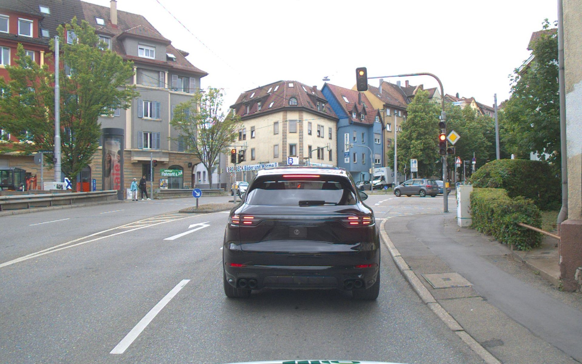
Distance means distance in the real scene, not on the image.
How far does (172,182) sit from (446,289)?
41491mm

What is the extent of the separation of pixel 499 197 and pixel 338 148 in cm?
6895

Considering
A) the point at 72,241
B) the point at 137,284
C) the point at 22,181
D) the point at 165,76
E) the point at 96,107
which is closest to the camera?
the point at 137,284

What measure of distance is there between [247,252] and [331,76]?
29.6 meters

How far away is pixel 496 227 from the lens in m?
10.1

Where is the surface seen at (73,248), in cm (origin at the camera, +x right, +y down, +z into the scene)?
(-472, 140, 1042)

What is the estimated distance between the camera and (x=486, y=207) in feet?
35.2

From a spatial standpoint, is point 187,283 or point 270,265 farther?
point 187,283

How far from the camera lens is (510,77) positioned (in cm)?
1611

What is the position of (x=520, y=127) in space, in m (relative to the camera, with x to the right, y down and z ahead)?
(7.85, -1.73, 17.11)

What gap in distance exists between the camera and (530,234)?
8.58 metres

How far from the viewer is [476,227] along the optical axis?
12404 mm

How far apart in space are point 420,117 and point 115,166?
4254 centimetres

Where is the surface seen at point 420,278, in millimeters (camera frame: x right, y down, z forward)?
(1836, 1394, 7192)

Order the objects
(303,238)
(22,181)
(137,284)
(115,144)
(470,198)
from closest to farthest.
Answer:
(303,238) → (137,284) → (470,198) → (22,181) → (115,144)

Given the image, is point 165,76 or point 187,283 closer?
point 187,283

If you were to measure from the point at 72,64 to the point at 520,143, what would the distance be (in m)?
25.0

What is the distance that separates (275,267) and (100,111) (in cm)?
2629

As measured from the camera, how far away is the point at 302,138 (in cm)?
6943

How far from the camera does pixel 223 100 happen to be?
50710 mm

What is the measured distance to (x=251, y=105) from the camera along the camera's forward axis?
76.3 meters

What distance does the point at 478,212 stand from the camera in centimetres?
1191

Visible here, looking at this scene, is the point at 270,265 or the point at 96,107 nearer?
the point at 270,265
